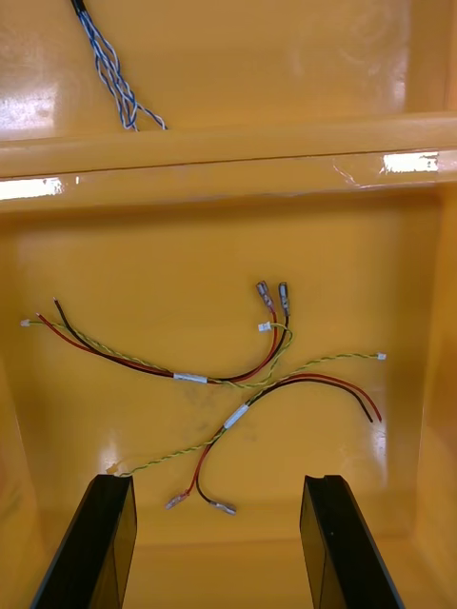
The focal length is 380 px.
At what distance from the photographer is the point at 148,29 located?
21.1 cm

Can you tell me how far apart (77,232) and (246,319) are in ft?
0.405

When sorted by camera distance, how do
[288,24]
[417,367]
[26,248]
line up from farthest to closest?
[417,367], [26,248], [288,24]

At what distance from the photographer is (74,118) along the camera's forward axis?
0.731 ft

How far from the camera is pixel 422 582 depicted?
0.269m

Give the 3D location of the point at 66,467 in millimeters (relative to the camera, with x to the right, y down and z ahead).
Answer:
(-118, 125, 286)

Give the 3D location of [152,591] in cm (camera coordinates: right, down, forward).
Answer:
(-5.0, 21.2, 27.4)

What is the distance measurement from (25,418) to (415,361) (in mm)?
285

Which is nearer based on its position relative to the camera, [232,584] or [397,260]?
[397,260]

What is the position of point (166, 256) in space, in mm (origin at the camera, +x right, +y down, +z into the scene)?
(-35, -31, 244)

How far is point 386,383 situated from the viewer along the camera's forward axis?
26.8 cm

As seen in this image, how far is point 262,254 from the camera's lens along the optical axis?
0.800 feet

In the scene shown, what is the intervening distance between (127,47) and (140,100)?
0.029 metres

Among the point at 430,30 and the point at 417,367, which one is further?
the point at 417,367

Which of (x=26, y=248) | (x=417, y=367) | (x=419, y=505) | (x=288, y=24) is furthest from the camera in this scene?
(x=419, y=505)

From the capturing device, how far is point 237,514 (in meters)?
0.298

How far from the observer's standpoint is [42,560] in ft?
0.983

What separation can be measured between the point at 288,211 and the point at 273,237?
1.8 cm

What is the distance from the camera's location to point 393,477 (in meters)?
0.290

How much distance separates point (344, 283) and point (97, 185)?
16.4cm

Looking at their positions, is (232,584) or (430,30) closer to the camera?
(430,30)

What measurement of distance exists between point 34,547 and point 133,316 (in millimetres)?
209

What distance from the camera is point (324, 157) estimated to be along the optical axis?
0.169 meters
